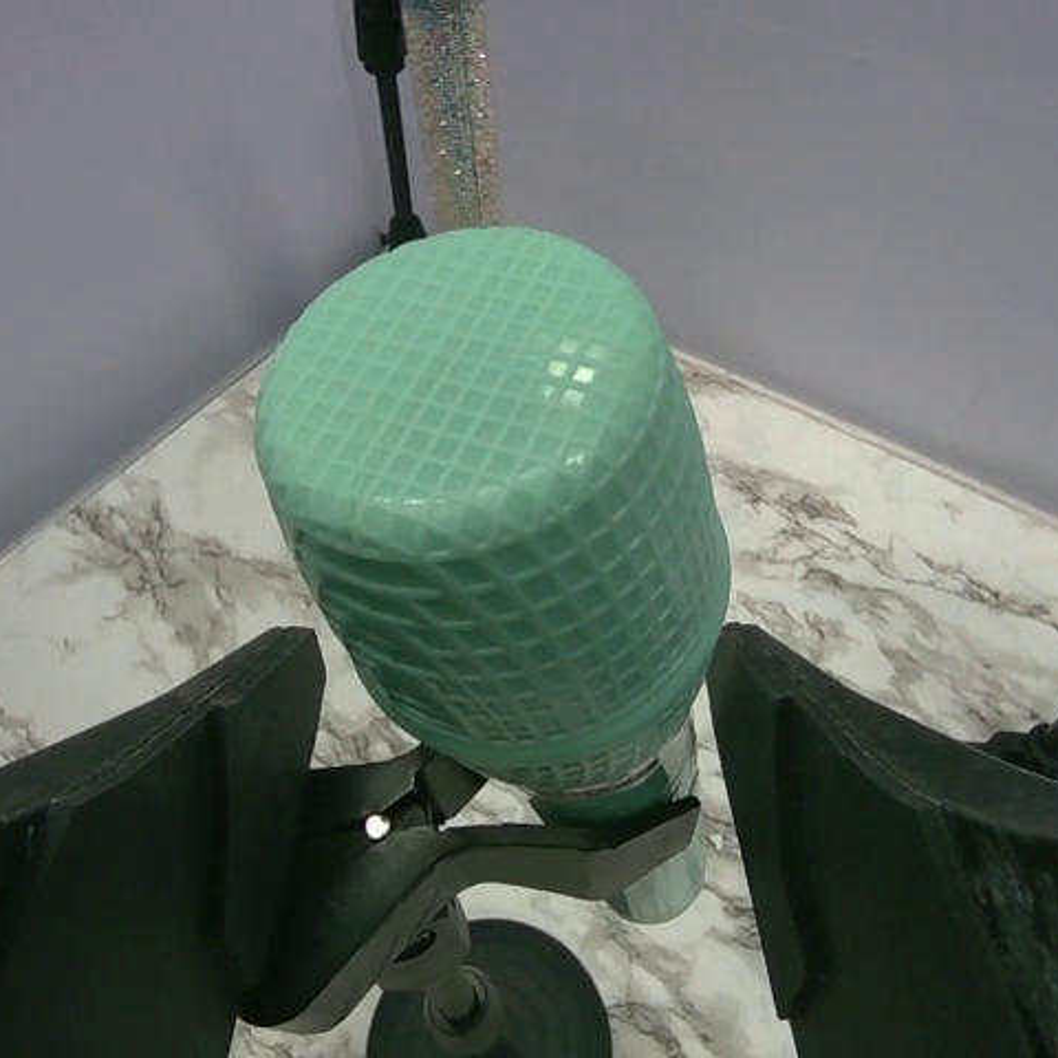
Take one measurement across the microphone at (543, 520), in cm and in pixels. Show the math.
Real size ≈ 3.9 cm
Edge pixels: (316, 597), (705, 467)
Size in pixels = √((705 - 316)² + (597 - 467)²) = 410 px
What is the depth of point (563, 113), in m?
0.590
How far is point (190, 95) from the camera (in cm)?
56.7
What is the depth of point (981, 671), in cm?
50.0
